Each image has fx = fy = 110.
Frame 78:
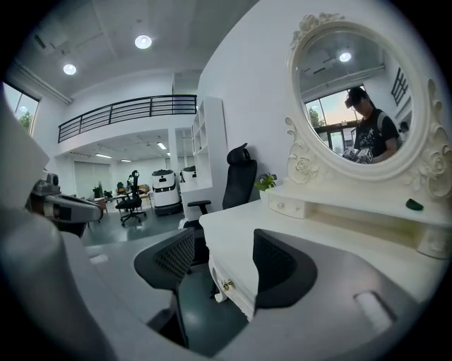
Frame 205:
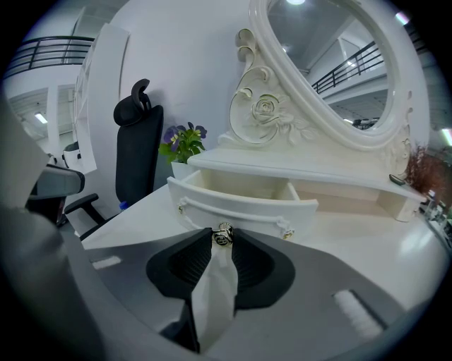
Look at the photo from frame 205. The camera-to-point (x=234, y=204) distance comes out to 10.5 centimeters.
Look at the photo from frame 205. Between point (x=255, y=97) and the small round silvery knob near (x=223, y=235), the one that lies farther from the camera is point (x=255, y=97).
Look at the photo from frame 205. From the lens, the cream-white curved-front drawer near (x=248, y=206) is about 10.3 centimeters away.
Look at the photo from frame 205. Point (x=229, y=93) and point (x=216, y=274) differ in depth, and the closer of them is point (x=216, y=274).
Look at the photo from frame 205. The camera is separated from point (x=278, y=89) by 17.8 centimeters.
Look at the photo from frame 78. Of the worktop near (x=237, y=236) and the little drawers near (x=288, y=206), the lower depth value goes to the worktop.
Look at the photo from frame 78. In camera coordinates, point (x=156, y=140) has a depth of 349.7 centimeters.
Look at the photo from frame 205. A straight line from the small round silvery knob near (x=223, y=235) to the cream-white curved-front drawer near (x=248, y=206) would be 3.9 centimeters long.
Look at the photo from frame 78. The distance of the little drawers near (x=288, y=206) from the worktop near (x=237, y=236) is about 21.8 centimeters.
